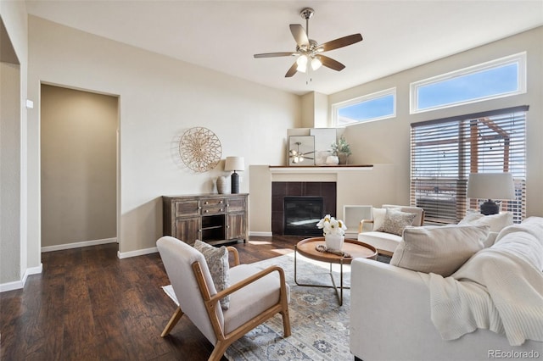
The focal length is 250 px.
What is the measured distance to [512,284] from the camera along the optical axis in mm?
1159

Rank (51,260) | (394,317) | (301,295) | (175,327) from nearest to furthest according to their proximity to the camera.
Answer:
1. (394,317)
2. (175,327)
3. (301,295)
4. (51,260)

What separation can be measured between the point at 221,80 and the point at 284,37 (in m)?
1.76

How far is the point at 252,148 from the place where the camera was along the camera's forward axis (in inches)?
213

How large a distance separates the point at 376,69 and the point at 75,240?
6.19 meters

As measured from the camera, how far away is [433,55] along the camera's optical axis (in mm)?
4105

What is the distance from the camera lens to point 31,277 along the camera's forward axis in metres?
3.03

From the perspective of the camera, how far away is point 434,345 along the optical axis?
1260mm

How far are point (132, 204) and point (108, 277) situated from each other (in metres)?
1.18

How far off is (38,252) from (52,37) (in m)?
2.80

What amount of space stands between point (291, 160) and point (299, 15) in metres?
3.16

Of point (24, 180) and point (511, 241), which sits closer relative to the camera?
point (511, 241)

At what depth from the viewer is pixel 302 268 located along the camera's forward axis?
3389 mm

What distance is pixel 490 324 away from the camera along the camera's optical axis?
1126mm

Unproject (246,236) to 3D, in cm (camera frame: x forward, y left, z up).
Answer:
(475, 48, -107)

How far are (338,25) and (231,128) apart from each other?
8.67 ft

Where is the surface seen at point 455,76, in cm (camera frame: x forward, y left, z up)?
(415, -305, 173)

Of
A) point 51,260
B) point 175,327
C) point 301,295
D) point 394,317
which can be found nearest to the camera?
point 394,317

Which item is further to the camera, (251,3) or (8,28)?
(251,3)

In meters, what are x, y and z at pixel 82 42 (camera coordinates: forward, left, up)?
(3.50, 2.65, 1.93)

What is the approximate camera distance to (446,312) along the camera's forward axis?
121 cm

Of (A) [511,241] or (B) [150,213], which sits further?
(B) [150,213]

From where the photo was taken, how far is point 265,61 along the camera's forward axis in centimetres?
437
